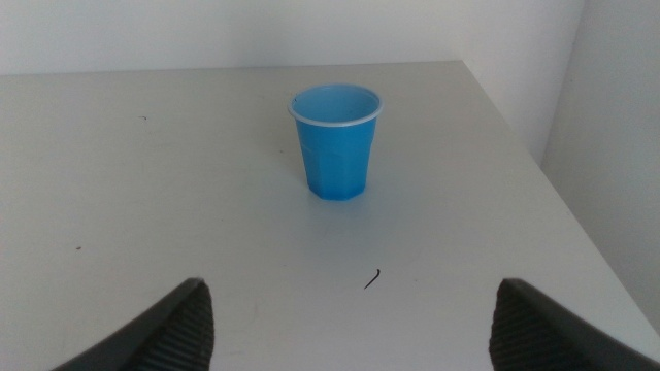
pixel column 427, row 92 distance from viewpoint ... 548 millimetres.
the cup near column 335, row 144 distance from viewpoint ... 339 millimetres.
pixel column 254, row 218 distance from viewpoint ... 364 millimetres.
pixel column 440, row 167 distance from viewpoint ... 417 millimetres.
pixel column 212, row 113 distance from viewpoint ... 515 millimetres.
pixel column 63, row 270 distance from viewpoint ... 322 millimetres.
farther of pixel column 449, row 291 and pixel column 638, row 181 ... Pixel column 638, row 181.
